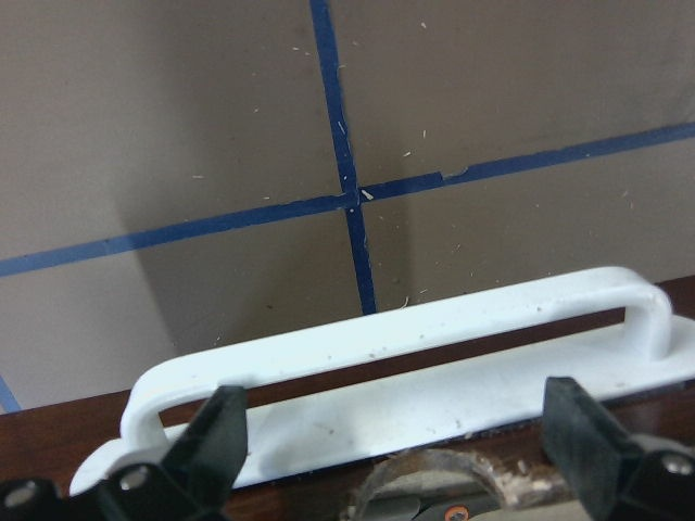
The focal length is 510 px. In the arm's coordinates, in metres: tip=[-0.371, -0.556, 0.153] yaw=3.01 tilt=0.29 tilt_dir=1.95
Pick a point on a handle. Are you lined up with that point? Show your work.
Handle: pixel (408, 330)
Where the gripper would land: (341, 208)
Error right in the image ≈ 0.003 m
Error up in the image ≈ 0.023 m, ignoring height (the point only appears below the landing spot because of the viewpoint)
Image right, in the arm's axes = (cos(yaw), sin(yaw)) = (cos(3.01), sin(3.01)) = (-0.991, 0.131)
Image up, in the arm's axes = (-sin(yaw), cos(yaw)) = (-0.131, -0.991)
Move = error right * image right + error up * image up = 0.003 * (-0.991, 0.131) + 0.023 * (-0.131, -0.991) = (-0.006, -0.022) m
New position = tip + move = (-0.371, -0.556) + (-0.006, -0.022) = (-0.377, -0.578) m
Length of the move = sqrt((-0.006)^2 + (-0.022)^2) = 0.023 m
Lined up (within 0.02 m)? 0.023 >= 0.02, so no
